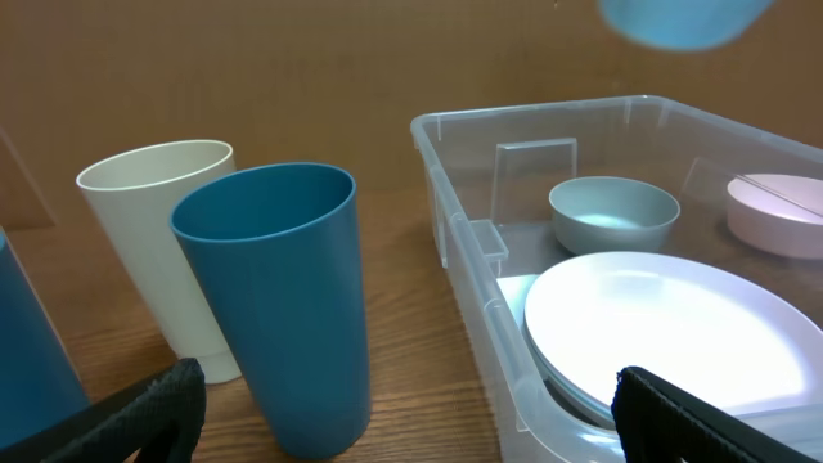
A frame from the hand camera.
<question>If the image centre were the origin and the x-axis pointed right, would the dark cup @ <255, 259>'s x value be negative or positive?</question>
<answer>Negative</answer>
<question>A card covers exactly one half of the image, right or left. Which half must it be if the dark cup @ <255, 259> is showing?</question>
<answer>Right</answer>
